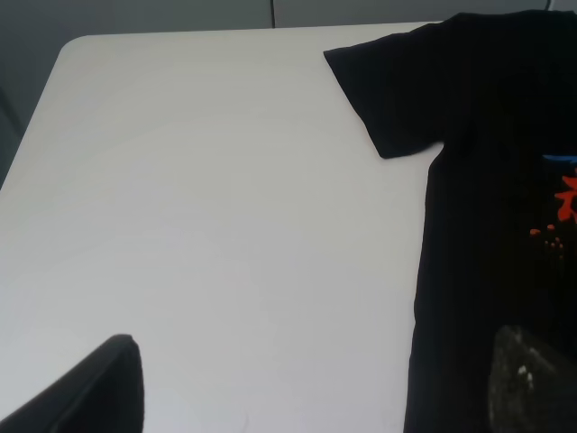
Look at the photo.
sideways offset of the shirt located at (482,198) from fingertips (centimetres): right 16.0
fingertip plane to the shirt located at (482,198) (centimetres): 33.5
